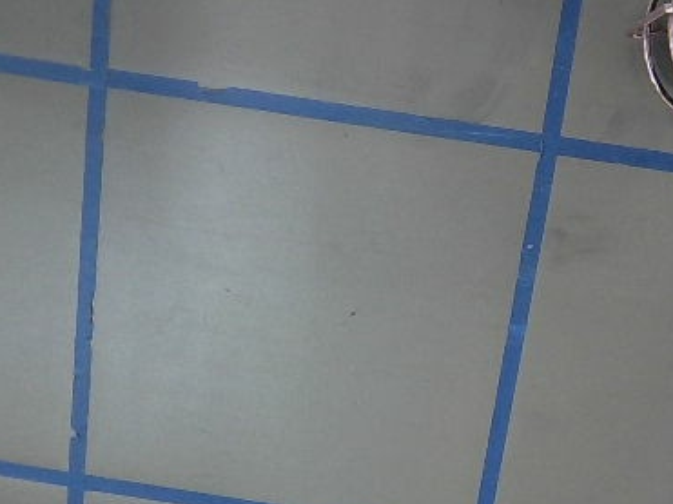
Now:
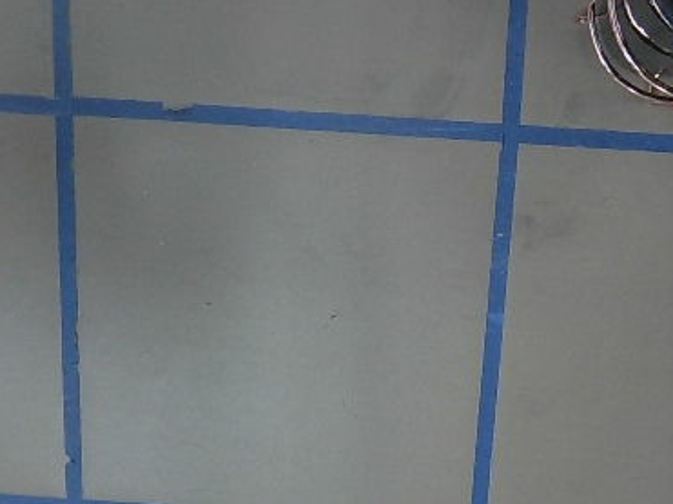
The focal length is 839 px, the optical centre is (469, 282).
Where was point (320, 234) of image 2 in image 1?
[346, 230]
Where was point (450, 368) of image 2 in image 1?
[466, 377]
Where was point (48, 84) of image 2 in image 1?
[83, 53]
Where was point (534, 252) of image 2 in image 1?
[562, 267]
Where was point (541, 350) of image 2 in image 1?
[560, 367]
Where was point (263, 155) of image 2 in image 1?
[296, 144]
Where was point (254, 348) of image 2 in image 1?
[270, 339]
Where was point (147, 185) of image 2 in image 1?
[176, 165]
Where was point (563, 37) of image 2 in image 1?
[612, 50]
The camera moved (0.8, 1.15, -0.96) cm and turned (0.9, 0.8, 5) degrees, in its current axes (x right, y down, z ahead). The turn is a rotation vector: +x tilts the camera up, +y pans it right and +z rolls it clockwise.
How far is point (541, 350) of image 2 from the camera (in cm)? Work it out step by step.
Same point in image 1: (560, 367)
Lens distortion: small
Corrected for the turn = (560, 367) rotated by (-0.9, -0.8, -5) degrees = (556, 372)
Shift in y = 372 − 350 = 22 px
Pixels from centre = 372 − 282 = 90 px
Depth = (focal length × move down − pixels from centre × move ahead) / shift = (839 × 1.15 − 90 × (-0.96)) / 22 = (964.85 − (-86.4)) / 22 = 1051.25 / 22 = 47.8 cm
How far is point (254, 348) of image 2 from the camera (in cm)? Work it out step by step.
Same point in image 1: (270, 339)
Lens distortion: small
Corrected for the turn = (270, 339) rotated by (-0.9, -0.8, -5) degrees = (264, 370)
Shift in y = 370 − 348 = 22 px
Pixels from centre = 370 − 282 = 88 px
Depth = (focal length × move down − pixels from centre × move ahead) / shift = (839 × 1.15 − 88 × (-0.96)) / 22 = (964.85 − (-84.48)) / 22 = 1049.33 / 22 = 47.7 cm
